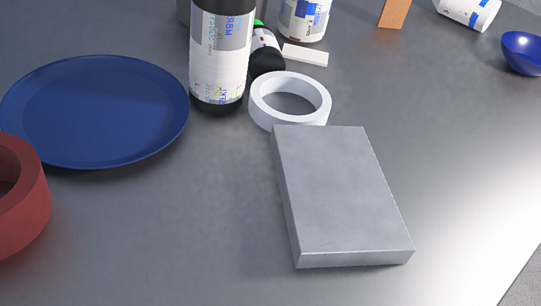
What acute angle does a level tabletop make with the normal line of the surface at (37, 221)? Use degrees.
0 degrees.

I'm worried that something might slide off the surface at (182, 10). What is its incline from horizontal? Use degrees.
89 degrees.

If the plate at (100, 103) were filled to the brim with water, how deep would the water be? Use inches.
0.4 inches.

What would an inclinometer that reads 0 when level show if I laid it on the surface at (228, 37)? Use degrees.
90 degrees.

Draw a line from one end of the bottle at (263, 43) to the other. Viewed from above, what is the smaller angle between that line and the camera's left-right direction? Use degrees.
78 degrees.

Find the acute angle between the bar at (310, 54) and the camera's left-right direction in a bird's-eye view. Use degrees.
9 degrees.

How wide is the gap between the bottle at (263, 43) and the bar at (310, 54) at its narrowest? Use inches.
0.7 inches.

